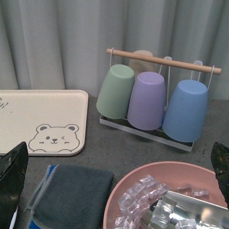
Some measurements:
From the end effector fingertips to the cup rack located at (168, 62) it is 43.9 cm.
